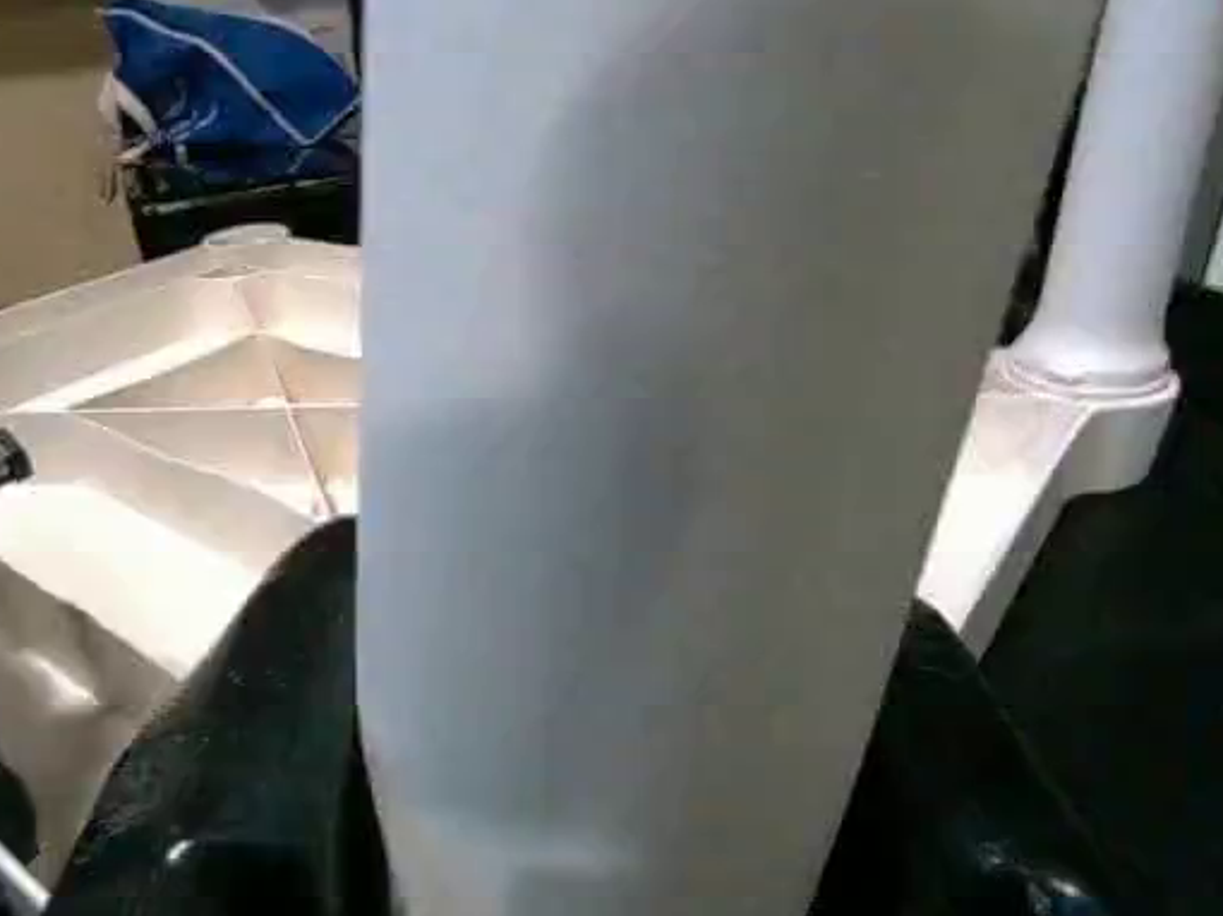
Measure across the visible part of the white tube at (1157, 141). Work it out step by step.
Actual size: about 4.0 cm
Endpoints: (1083, 125), (1205, 152)
Size in pixels = sqrt((1205 - 1083)^2 + (152 - 125)^2) = 125 px
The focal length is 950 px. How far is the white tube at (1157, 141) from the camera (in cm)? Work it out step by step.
Depth = focal length * actual size / size in pixels = 950 * 4.0 / 125 = 30.4 cm
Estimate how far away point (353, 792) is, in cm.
6.5
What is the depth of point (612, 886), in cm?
6.4
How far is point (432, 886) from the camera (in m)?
0.068
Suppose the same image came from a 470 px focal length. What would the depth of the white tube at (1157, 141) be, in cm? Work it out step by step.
Depth = focal length * actual size / size in pixels = 470 * 4.0 / 125 = 15.0 cm
